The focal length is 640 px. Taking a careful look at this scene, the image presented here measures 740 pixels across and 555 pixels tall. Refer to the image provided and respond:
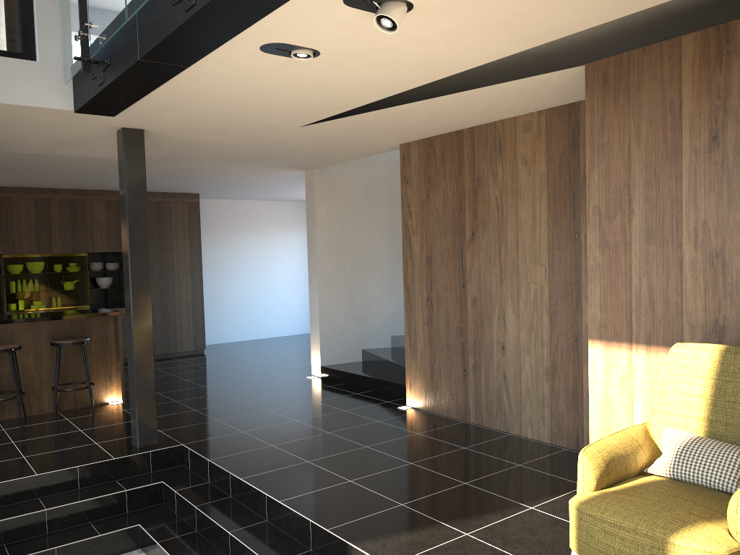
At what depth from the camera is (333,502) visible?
4.12m

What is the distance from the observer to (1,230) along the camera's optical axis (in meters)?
9.04

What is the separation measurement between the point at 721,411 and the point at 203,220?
10.1 m

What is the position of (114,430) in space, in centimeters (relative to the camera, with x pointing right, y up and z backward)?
(-241, -136, -604)

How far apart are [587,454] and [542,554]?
77 centimetres

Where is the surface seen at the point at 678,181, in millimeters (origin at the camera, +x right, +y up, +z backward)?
(1657, 562, -3446)

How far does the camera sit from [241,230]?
12.2 meters

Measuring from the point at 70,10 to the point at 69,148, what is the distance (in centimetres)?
210

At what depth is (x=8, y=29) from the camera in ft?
64.7

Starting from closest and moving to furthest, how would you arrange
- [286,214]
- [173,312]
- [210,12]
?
[210,12] → [173,312] → [286,214]

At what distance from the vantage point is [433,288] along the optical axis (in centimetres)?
623

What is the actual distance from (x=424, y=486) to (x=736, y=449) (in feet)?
6.75

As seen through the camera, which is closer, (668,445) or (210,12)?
(210,12)

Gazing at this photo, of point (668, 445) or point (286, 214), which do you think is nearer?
point (668, 445)

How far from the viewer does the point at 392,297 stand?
28.5 ft

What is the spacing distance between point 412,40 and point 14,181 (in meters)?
7.12

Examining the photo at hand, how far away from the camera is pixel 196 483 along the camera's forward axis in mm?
5069

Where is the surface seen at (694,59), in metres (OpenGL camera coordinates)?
(1.69, 1.18, -3.34)

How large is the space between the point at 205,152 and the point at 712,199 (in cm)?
491

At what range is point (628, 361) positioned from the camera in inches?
147

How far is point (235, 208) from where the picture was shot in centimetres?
1214

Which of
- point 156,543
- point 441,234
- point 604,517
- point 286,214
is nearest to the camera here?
point 604,517
